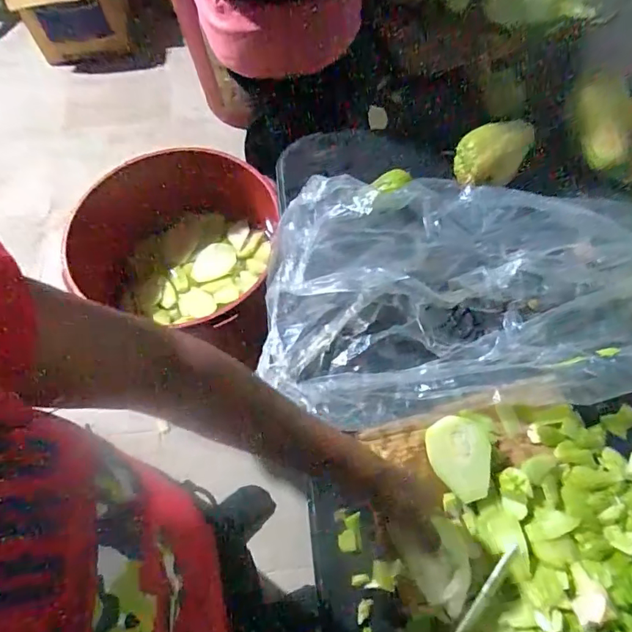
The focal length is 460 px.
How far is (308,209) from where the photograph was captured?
2.189 ft

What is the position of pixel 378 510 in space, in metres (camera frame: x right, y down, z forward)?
(0.067, 0.207, 0.487)

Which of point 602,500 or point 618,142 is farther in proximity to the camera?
point 618,142

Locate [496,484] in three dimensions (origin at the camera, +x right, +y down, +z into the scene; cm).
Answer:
(21.8, 20.4, 54.7)

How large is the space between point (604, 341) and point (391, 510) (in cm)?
36.9

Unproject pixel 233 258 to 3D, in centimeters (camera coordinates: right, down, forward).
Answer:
(-21.2, -14.8, 121.7)

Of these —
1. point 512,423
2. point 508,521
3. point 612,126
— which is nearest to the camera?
point 508,521

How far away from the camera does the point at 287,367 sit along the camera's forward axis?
24.80 inches

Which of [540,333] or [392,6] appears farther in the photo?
[392,6]

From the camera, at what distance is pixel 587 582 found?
1.536ft

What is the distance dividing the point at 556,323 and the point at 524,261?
93mm

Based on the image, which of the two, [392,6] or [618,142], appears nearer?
[618,142]

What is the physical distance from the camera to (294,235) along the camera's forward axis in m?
0.68

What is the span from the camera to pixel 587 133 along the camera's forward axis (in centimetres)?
69.5

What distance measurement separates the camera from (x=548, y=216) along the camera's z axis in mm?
649

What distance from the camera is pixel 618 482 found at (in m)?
0.55

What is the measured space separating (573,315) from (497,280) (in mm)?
110

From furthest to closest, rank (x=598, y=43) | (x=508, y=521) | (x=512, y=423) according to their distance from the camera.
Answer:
(x=598, y=43), (x=512, y=423), (x=508, y=521)

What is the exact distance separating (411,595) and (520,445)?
22.6 cm

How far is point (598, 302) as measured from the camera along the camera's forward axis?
0.61 metres

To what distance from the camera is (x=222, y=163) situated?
1103 mm

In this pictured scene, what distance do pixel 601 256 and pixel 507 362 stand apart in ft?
0.68

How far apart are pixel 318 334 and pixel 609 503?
0.41 metres
